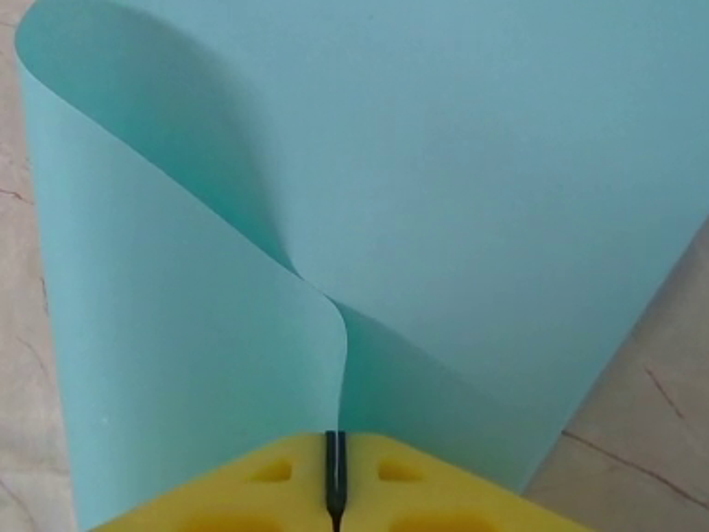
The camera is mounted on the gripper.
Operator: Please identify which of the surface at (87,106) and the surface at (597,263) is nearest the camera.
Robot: the surface at (597,263)
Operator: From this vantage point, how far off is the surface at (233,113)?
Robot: 103 mm
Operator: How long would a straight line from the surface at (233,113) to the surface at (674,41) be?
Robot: 58 mm
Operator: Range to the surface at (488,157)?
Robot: 92 mm
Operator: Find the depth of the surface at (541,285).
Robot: 91 mm
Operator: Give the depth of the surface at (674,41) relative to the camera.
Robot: 86 mm
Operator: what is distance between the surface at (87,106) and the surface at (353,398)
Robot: 60 mm
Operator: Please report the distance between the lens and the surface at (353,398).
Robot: 98 mm
